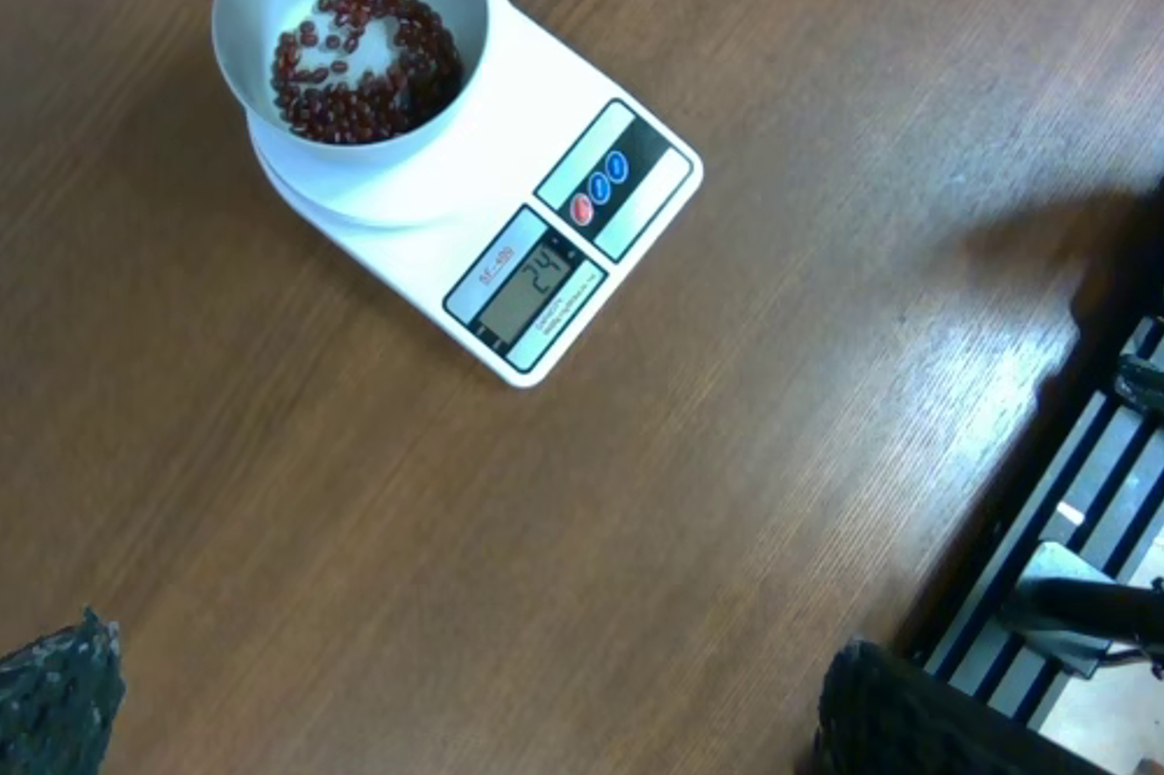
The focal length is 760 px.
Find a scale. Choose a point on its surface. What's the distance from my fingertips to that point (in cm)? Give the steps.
Where the fingertips would meet: pixel (475, 675), depth ≈ 9.5 cm
Scale: pixel (506, 224), depth ≈ 37.7 cm
Forward = object depth - fingertip depth = 37.7 - 9.5 = 28.2 cm
Right of the fingertips ≈ 1.2 cm
Down from the fingertips ≈ -12.5 cm
Straight-line distance = √(forward² + right² + down²) = √(28.2² + 1.2² + (-12.5)²) = 30.9 cm
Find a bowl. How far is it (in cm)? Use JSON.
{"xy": [240, 43], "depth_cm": 33.9}
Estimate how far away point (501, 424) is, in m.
0.387
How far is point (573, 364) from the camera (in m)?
0.391
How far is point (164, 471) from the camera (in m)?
0.385
